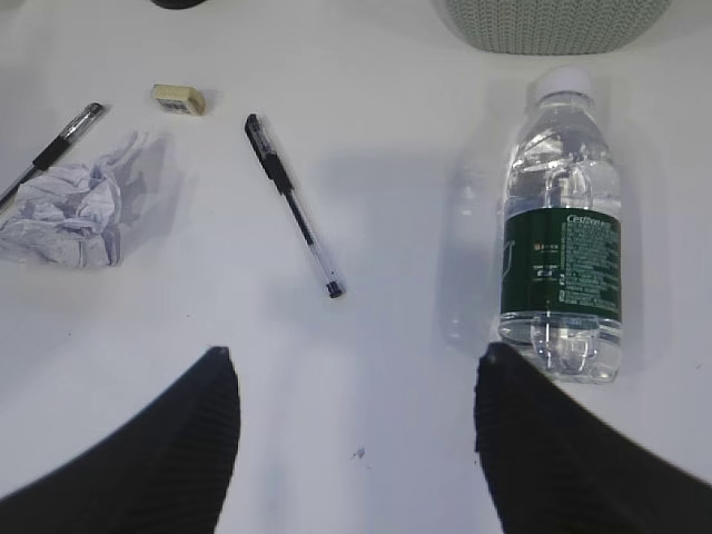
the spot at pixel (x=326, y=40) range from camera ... 41.2 cm
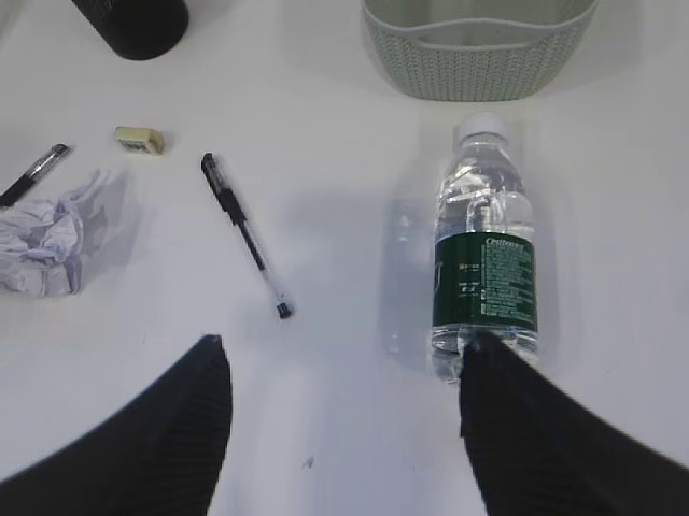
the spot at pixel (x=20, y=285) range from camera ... 38.5 cm
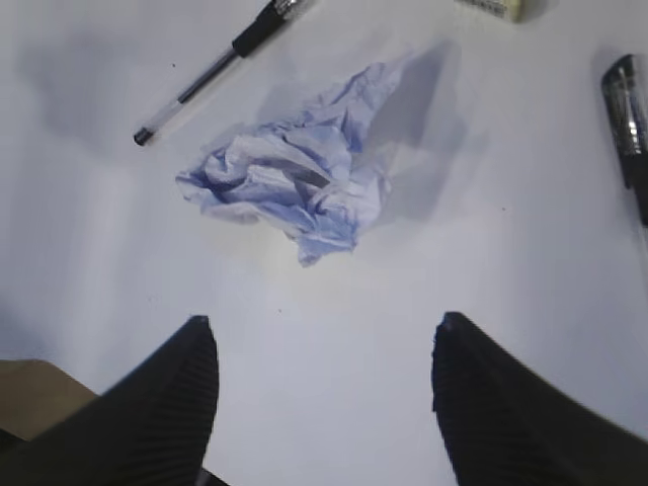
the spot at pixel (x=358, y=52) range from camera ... 24.4 cm
